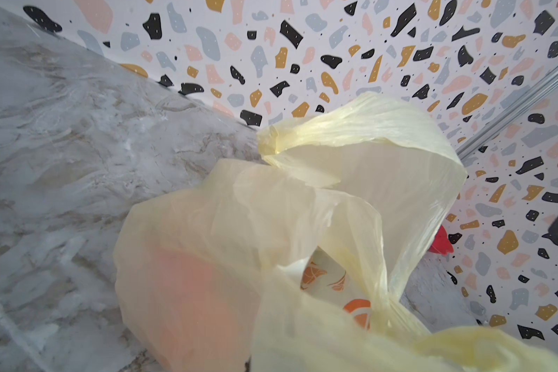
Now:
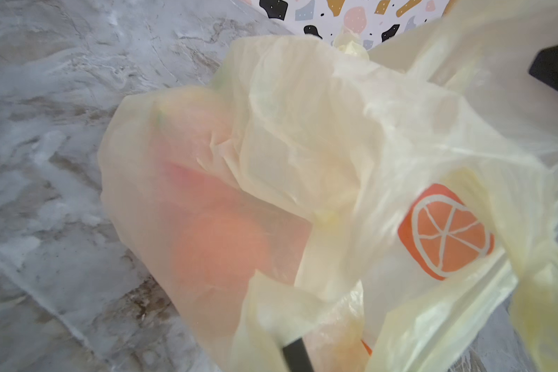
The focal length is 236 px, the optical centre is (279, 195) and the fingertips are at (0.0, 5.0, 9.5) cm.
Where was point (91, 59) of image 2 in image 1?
[109, 177]
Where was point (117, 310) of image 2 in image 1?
out of view
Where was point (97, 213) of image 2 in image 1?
[103, 300]
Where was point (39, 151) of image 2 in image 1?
[65, 253]
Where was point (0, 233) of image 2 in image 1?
[30, 322]
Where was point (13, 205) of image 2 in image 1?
[41, 299]
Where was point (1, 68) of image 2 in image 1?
[45, 192]
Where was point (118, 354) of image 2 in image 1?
out of view
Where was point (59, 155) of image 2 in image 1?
[79, 255]
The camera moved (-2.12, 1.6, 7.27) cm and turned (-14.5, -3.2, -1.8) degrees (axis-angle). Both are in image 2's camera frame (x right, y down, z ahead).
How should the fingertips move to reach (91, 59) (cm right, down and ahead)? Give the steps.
In image 1: (109, 177)
Lens distortion: small, but non-square pixels can throw off triangulation
Depth by eye: about 21.6 cm
Right of the camera: about -17.2 cm
Down from the camera: about -11.8 cm
Offset = (right, down, depth) - fingertips = (-17.2, -11.8, 21.6) - (0.0, 5.0, 9.5) = (-17.2, -16.8, 12.1) cm
Is that point where the fingertips would close? no
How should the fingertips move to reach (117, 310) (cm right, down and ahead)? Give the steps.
In image 1: out of view, so can't triangulate
Depth by eye: about 15.4 cm
Right of the camera: about -10.6 cm
Down from the camera: about 7.0 cm
Offset = (right, down, depth) - fingertips = (-10.6, 7.0, 15.4) - (0.0, 5.0, 9.5) = (-10.6, 2.0, 5.9) cm
Is that point where the fingertips would close? no
